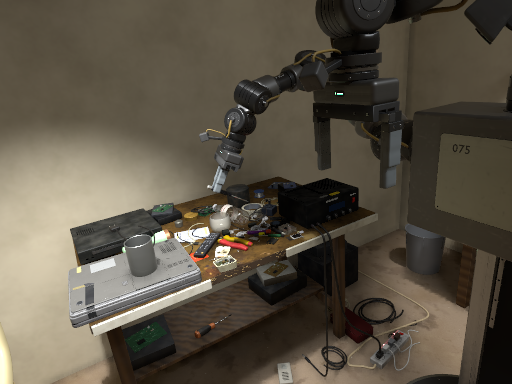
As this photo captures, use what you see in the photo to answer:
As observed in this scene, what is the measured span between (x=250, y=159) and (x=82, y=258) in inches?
38.92

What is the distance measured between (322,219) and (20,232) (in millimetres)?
1227

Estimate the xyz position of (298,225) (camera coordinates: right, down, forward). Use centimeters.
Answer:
(16.6, 13.1, 134.7)

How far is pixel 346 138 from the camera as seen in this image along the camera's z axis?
2219 mm

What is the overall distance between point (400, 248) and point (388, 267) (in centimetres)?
28.0

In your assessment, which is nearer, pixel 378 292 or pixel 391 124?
pixel 391 124

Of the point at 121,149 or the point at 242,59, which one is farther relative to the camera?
the point at 242,59

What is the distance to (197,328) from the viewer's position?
5.236 feet

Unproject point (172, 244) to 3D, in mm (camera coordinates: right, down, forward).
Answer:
(-291, 183, 1202)

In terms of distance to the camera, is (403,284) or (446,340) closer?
(446,340)

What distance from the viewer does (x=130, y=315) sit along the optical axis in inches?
37.18

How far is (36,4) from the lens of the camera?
126.3 cm

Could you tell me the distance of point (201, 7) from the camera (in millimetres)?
1561

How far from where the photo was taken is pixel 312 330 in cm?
180.2

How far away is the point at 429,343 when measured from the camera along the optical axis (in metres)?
1.650

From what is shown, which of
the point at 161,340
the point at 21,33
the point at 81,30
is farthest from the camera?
the point at 161,340

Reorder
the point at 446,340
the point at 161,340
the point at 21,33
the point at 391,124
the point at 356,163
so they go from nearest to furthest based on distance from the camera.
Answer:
the point at 391,124 → the point at 21,33 → the point at 161,340 → the point at 446,340 → the point at 356,163

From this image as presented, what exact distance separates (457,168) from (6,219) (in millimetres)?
1571

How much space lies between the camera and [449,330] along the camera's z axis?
1.715 meters

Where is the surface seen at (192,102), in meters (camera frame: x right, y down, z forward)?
(-0.303, -0.428, 1.648)

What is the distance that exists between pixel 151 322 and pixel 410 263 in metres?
1.593

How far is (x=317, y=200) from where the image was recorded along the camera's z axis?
129.3 centimetres

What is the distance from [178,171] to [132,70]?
49.6cm
